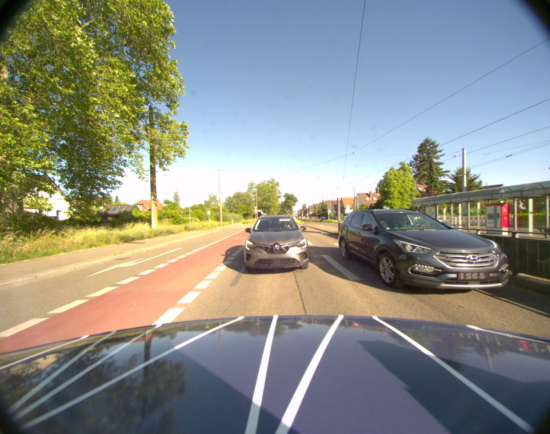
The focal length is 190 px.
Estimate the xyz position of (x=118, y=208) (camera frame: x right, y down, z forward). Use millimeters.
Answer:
(-26281, -1734, 32106)

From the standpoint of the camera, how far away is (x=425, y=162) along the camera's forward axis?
68.1 m

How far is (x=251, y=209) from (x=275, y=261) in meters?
60.0

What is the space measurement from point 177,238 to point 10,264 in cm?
868

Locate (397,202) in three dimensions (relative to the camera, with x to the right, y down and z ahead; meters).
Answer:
(24.95, -3.42, 39.65)

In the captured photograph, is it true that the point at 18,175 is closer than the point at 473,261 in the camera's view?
No

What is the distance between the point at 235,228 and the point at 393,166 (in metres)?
37.5

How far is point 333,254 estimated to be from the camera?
26.9 ft

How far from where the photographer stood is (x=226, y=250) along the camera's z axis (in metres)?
9.77

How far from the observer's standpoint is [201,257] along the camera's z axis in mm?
8189

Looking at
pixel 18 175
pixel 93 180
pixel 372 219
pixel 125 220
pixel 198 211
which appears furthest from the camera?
pixel 198 211

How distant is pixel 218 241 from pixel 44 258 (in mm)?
7816

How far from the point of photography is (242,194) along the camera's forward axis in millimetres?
64990

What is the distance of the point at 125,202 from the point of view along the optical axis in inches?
2648

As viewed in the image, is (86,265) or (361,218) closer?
(361,218)

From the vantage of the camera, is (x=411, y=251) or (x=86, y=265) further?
(x=86, y=265)

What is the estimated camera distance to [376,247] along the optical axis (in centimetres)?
441

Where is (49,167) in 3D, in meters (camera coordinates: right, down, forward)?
(-8.81, -2.03, 7.50)

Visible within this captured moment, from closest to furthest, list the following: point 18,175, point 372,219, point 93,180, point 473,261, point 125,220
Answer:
point 473,261 < point 372,219 < point 18,175 < point 93,180 < point 125,220

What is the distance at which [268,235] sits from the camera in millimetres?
5834

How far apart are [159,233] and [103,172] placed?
521 centimetres

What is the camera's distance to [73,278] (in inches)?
227

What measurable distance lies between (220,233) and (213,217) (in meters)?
24.4
